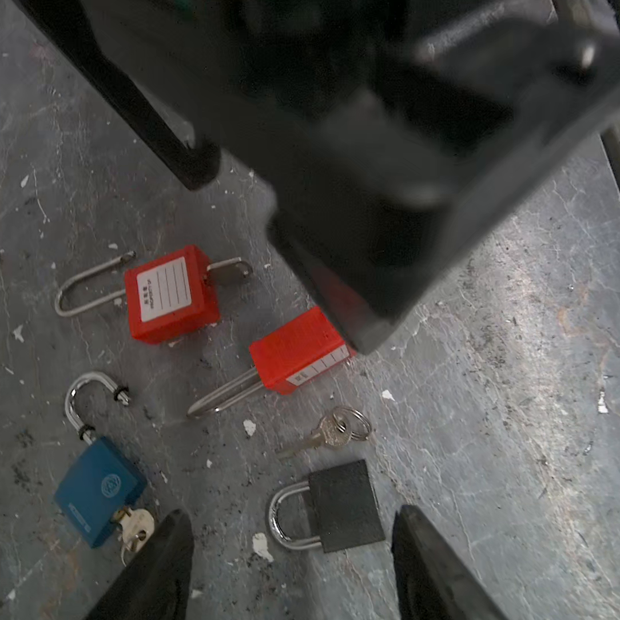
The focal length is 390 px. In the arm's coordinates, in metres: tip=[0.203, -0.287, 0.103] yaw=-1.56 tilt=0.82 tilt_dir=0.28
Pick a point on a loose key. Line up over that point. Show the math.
Loose key: at (330, 432)
Going straight down, the gripper lands at: (338, 501)
Gap right in the picture ≈ -0.005 m
Gap up in the picture ≈ 0.028 m
Picture right, in the arm's axes = (cos(yaw), sin(yaw)) = (cos(-1.56), sin(-1.56)) = (0.011, -1.000)
Picture up, in the arm's axes = (-sin(yaw), cos(yaw)) = (1.000, 0.011)
Move = gap right · picture right + gap up · picture up = -0.005 · (0.011, -1.000) + 0.028 · (1.000, 0.011) = (0.028, 0.005) m
Target = tip + move = (0.203, -0.287) + (0.028, 0.005) = (0.231, -0.282) m
Distance to move = √(0.028² + 0.005²) = 0.028 m
Already lined up (within 0.02 m)? 0.028 ≥ 0.02, so no
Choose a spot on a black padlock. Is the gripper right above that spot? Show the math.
Black padlock: at (344, 512)
Going straight down, the gripper lands at: (338, 501)
Gap right in the picture ≈ 0.002 m
Gap up in the picture ≈ -0.004 m
Picture right, in the arm's axes = (cos(yaw), sin(yaw)) = (cos(-1.56), sin(-1.56)) = (0.011, -1.000)
Picture up, in the arm's axes = (-sin(yaw), cos(yaw)) = (1.000, 0.011)
Move = gap right · picture right + gap up · picture up = 0.002 · (0.011, -1.000) + (-0.004) · (1.000, 0.011) = (-0.004, -0.002) m
Target = tip + move = (0.203, -0.287) + (-0.004, -0.002) = (0.199, -0.289) m
Distance to move = √((-0.004)² + (-0.002)²) = 0.004 m
Lined up (within 0.02 m)? 0.004 < 0.02, so yes
